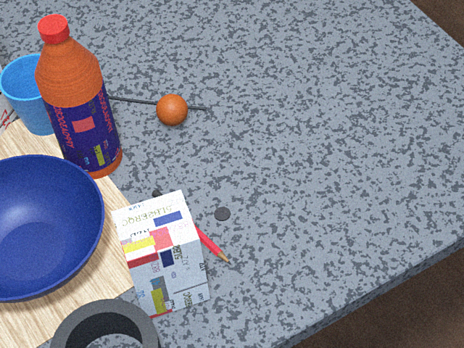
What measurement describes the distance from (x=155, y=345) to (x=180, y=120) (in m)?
0.314

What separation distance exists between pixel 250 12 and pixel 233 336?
0.492m

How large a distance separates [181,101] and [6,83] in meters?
0.213

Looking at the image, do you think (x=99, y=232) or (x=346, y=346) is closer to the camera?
(x=99, y=232)

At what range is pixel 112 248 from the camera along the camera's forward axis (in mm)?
917

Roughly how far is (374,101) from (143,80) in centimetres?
30.1

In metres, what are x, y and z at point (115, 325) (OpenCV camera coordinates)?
(-0.119, 0.156, 0.840)

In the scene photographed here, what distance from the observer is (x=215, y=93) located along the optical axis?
1053mm

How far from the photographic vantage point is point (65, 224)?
3.062 feet

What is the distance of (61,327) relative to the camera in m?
0.810

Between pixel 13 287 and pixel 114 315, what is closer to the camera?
pixel 114 315

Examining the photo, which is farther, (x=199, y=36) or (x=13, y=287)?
(x=199, y=36)

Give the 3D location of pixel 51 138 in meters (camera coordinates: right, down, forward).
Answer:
(-0.225, -0.045, 1.022)

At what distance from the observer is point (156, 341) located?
794 mm

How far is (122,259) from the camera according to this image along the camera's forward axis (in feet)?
2.975

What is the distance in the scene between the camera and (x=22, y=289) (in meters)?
0.884

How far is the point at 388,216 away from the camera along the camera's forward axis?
3.025ft

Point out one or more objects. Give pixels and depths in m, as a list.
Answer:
- coin (222, 214): 0.936 m
- ball (172, 109): 0.994 m
